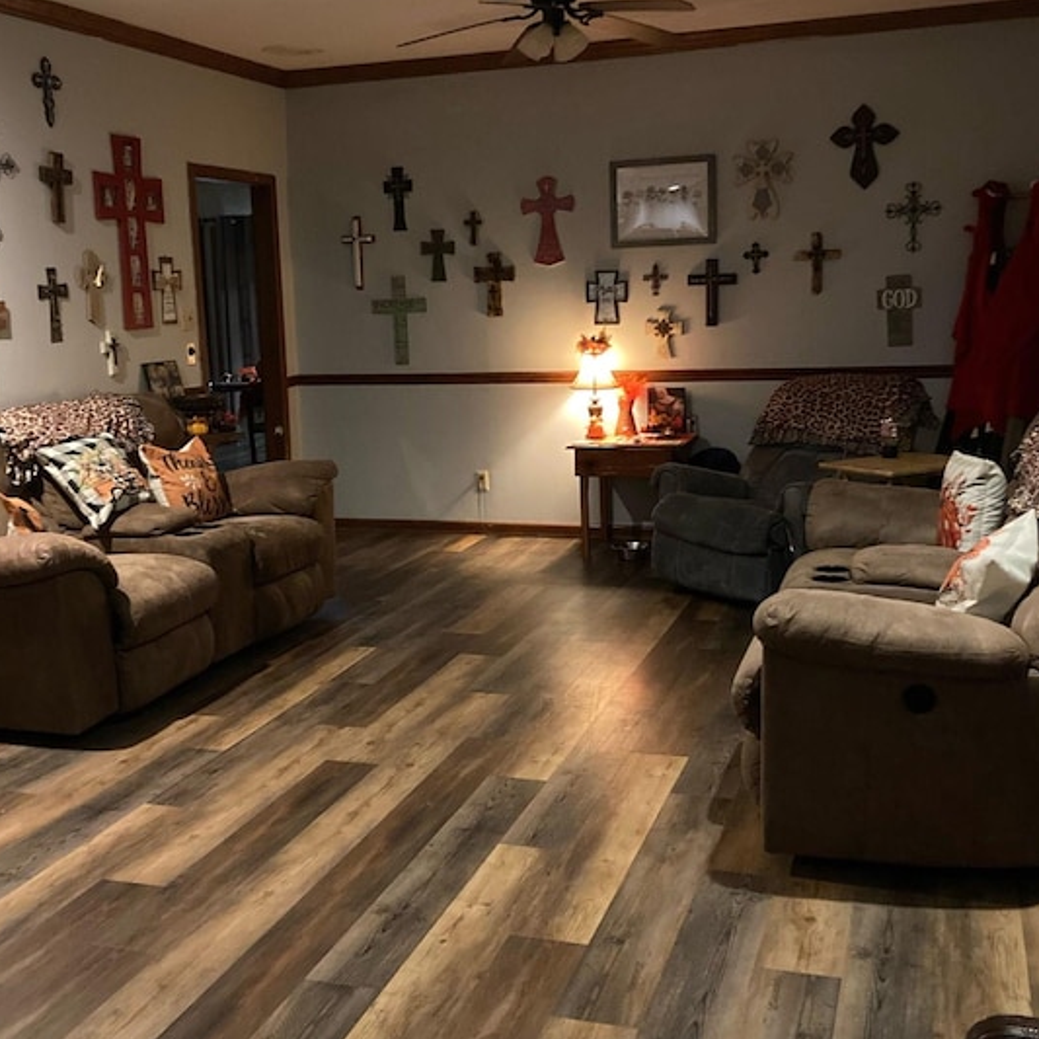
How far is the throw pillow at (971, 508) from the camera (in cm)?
385.7
